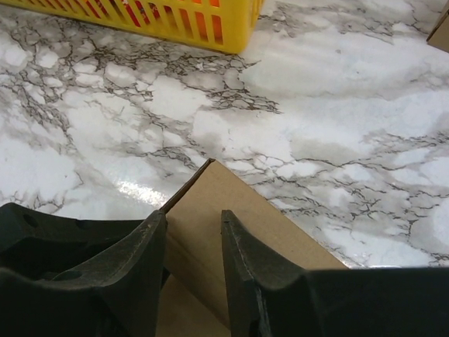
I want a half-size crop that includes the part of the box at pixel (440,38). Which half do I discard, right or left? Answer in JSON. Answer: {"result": "left"}
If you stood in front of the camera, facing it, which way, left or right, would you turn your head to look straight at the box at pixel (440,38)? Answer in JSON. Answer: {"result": "left"}
